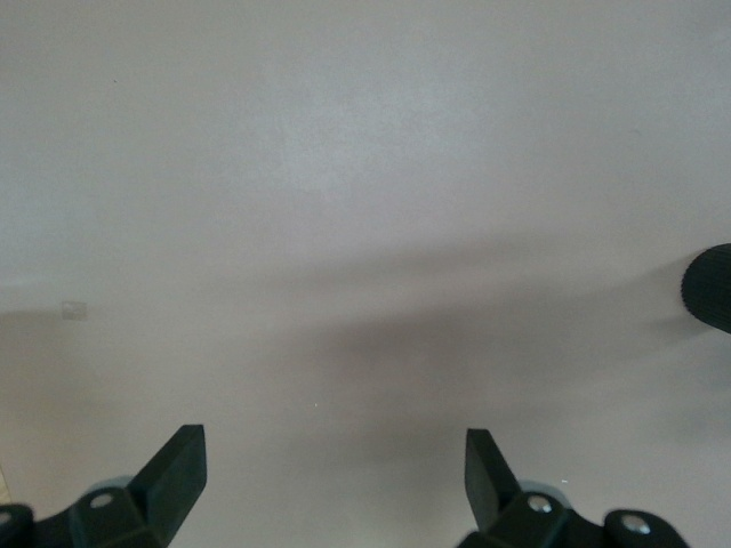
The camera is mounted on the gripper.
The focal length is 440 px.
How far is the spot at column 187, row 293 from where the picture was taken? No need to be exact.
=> 50 cm
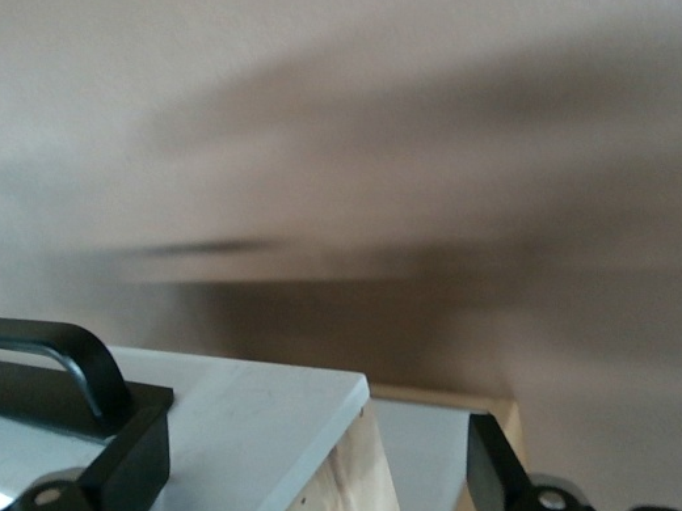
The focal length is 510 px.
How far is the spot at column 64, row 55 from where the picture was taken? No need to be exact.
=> 35 cm
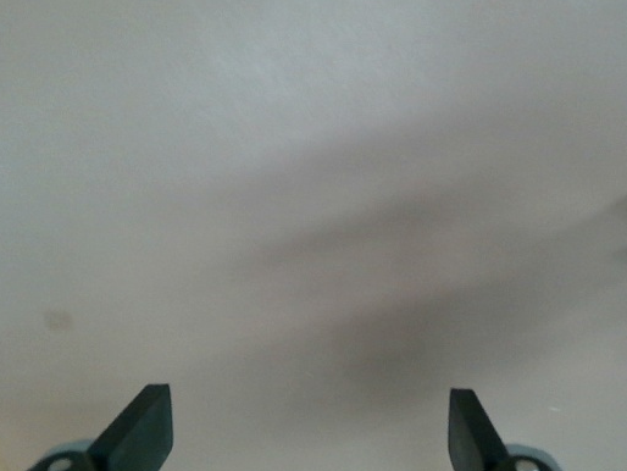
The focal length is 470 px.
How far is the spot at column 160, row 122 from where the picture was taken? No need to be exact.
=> 51 cm
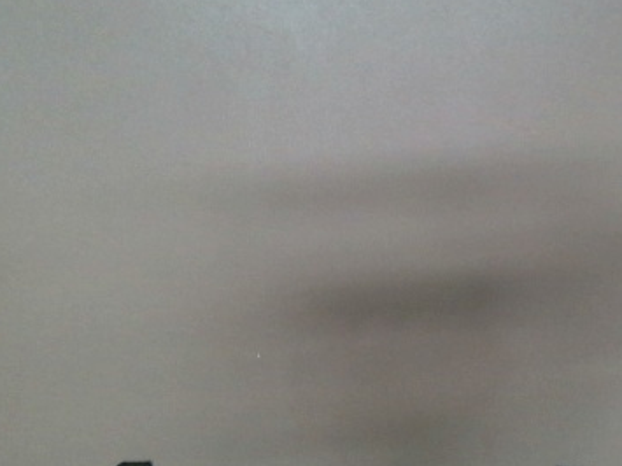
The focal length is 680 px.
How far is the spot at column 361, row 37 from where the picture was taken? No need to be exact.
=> 48 cm
